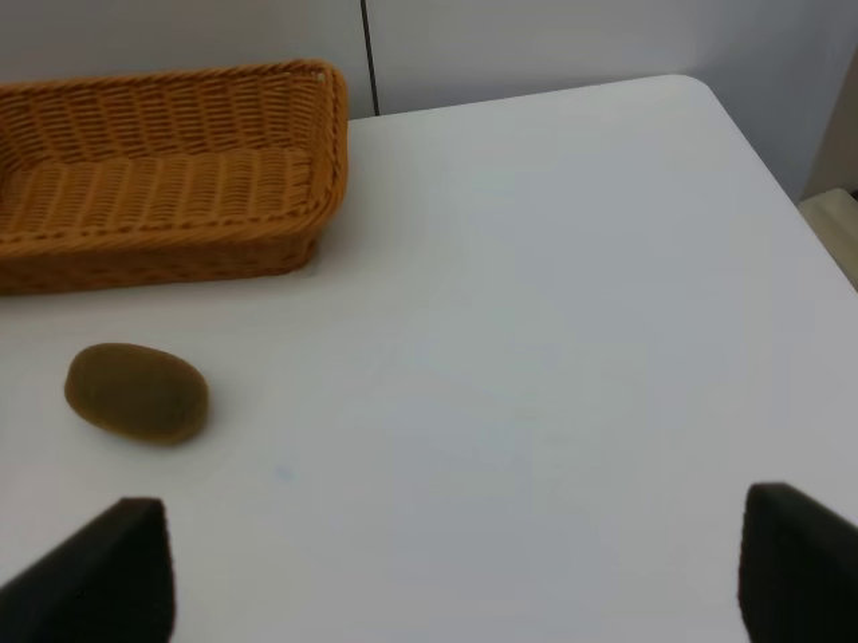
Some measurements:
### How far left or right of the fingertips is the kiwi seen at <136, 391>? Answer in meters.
Left by 0.157 m

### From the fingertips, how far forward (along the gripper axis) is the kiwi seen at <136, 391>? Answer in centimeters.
28.6 cm

